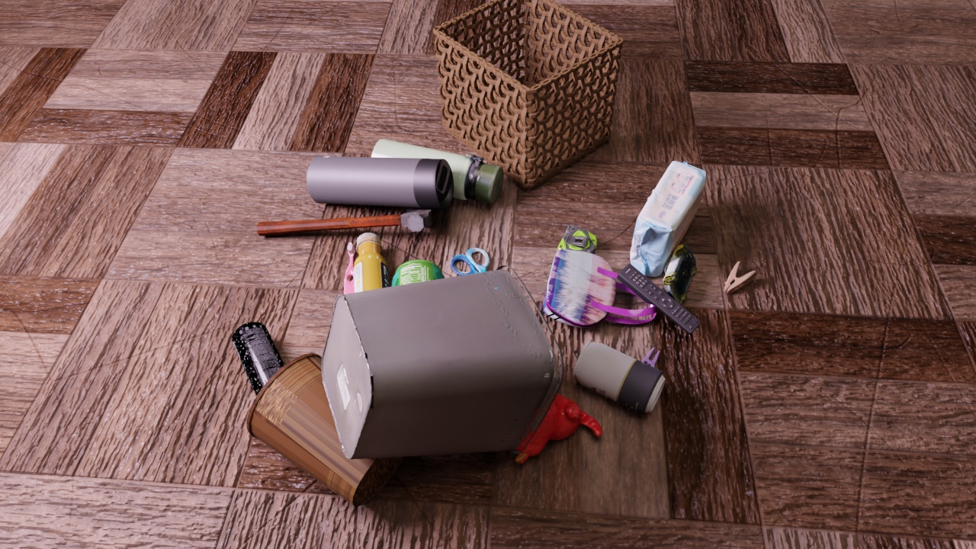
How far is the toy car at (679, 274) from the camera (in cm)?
108.6
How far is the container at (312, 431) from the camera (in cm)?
89.2
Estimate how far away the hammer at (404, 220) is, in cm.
116.6
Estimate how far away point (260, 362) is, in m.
0.972
